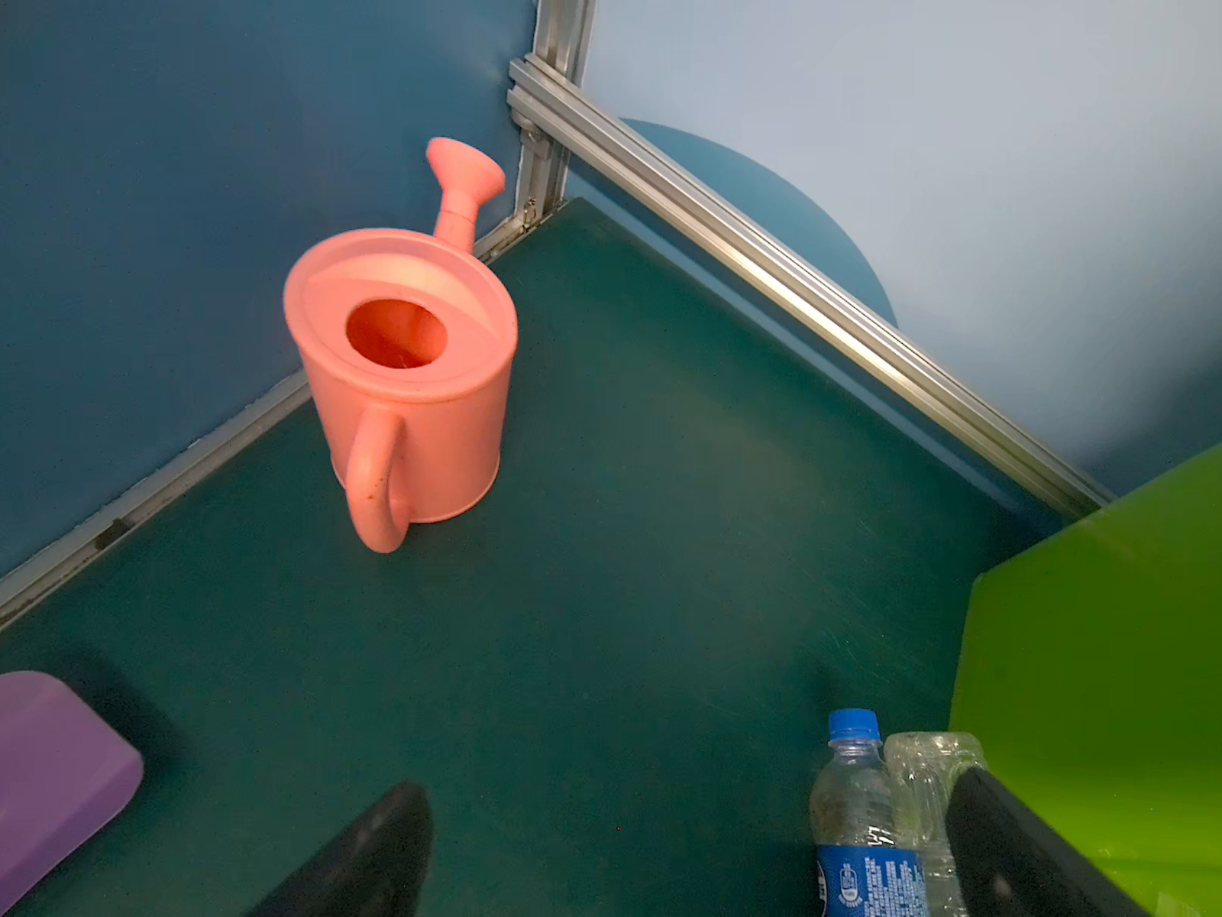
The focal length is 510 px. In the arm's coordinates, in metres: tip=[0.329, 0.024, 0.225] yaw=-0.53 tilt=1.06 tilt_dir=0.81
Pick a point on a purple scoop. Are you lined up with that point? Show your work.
Purple scoop: at (85, 772)
Spot straight below the gripper: (519, 817)
Gap right in the picture ≈ -0.171 m
Gap up in the picture ≈ 0.015 m
Picture right, in the arm's axes = (cos(yaw), sin(yaw)) = (cos(-0.53), sin(-0.53)) = (0.863, -0.506)
Picture up, in the arm's axes = (-sin(yaw), cos(yaw)) = (0.506, 0.863)
Move = gap right × picture right + gap up × picture up = -0.171 × (0.863, -0.506) + 0.015 × (0.506, 0.863) = (-0.140, 0.099) m
Target = tip + move = (0.329, 0.024) + (-0.140, 0.099) = (0.189, 0.123) m
Distance to move = √((-0.140)² + 0.099²) = 0.171 m
Lined up (within 0.02 m)? 0.171 ≥ 0.02, so no
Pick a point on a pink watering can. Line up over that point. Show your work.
Pink watering can: at (401, 316)
Spot straight below the gripper: (519, 817)
Gap right in the picture ≈ -0.098 m
Gap up in the picture ≈ 0.187 m
Picture right, in the arm's axes = (cos(yaw), sin(yaw)) = (cos(-0.53), sin(-0.53)) = (0.863, -0.506)
Picture up, in the arm's axes = (-sin(yaw), cos(yaw)) = (0.506, 0.863)
Move = gap right × picture right + gap up × picture up = -0.098 × (0.863, -0.506) + 0.187 × (0.506, 0.863) = (0.010, 0.211) m
Target = tip + move = (0.329, 0.024) + (0.010, 0.211) = (0.339, 0.235) m
Distance to move = √(0.010² + 0.211²) = 0.211 m
Already lined up (within 0.02 m)? 0.211 ≥ 0.02, so no
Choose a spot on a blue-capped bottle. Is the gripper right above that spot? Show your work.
Blue-capped bottle: at (870, 876)
Spot straight below the gripper: (519, 817)
Gap right in the picture ≈ 0.175 m
Gap up in the picture ≈ -0.026 m
Picture right, in the arm's axes = (cos(yaw), sin(yaw)) = (cos(-0.53), sin(-0.53)) = (0.863, -0.506)
Picture up, in the arm's axes = (-sin(yaw), cos(yaw)) = (0.506, 0.863)
Move = gap right × picture right + gap up × picture up = 0.175 × (0.863, -0.506) + (-0.026) × (0.506, 0.863) = (0.138, -0.111) m
Target = tip + move = (0.329, 0.024) + (0.138, -0.111) = (0.467, -0.087) m
Distance to move = √(0.138² + (-0.111)²) = 0.177 m
Lined up (within 0.02 m)? 0.177 ≥ 0.02, so no
